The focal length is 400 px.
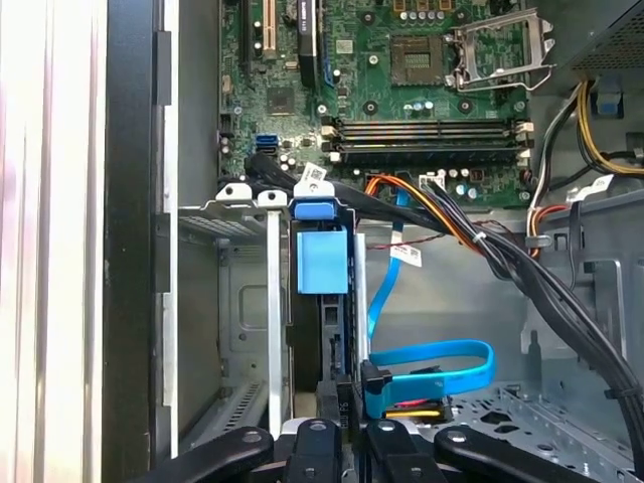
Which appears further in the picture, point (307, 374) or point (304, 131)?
point (304, 131)

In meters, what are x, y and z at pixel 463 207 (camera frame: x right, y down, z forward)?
(0.113, -0.031, 0.314)

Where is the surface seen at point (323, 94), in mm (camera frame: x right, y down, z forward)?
(2, -122, 317)

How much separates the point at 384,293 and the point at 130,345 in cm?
15.4

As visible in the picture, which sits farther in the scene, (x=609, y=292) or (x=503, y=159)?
(x=503, y=159)

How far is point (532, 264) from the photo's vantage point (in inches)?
9.39

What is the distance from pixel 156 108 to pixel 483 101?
25.7 centimetres

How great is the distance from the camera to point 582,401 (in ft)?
0.858

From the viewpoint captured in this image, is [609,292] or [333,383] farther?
[609,292]

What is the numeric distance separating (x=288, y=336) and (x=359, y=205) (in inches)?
4.24

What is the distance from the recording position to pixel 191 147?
0.769 feet

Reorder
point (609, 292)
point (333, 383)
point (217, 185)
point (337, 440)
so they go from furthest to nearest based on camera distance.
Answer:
point (217, 185)
point (609, 292)
point (333, 383)
point (337, 440)

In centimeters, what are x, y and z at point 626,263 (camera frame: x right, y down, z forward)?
(16.8, 0.9, 21.6)

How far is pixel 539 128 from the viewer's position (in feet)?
1.054

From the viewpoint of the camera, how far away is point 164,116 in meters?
0.161

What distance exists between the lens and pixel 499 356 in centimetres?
32.0

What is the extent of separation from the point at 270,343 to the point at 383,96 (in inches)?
9.03

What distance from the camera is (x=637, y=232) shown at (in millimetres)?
208

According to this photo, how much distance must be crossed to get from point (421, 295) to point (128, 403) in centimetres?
23.4

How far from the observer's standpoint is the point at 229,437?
0.347 ft

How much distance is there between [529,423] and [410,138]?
0.702 ft

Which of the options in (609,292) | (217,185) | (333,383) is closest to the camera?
(333,383)

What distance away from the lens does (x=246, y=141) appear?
1.031 feet
